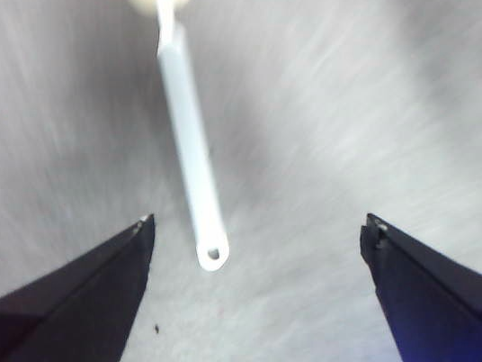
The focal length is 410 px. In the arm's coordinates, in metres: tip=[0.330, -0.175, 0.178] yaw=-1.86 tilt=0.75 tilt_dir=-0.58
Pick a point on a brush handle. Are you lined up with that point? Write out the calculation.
Brush handle: pixel (191, 147)
Where the gripper would land if lowered straight down: (198, 266)
Error right in the picture ≈ -0.011 m
Error up in the picture ≈ 0.078 m
Picture right, in the arm's axes = (cos(yaw), sin(yaw)) = (cos(-1.86), sin(-1.86)) = (-0.285, -0.958)
Picture up, in the arm's axes = (-sin(yaw), cos(yaw)) = (0.958, -0.285)
Move = error right × picture right + error up × picture up = -0.011 × (-0.285, -0.958) + 0.078 × (0.958, -0.285) = (0.078, -0.012) m
Goal = tip + move = (0.330, -0.175) + (0.078, -0.012) = (0.408, -0.187) m
Length of the move = √(0.078² + (-0.012)²) = 0.079 m
Lined up (within 0.02 m)? 0.079 ≥ 0.02, so no
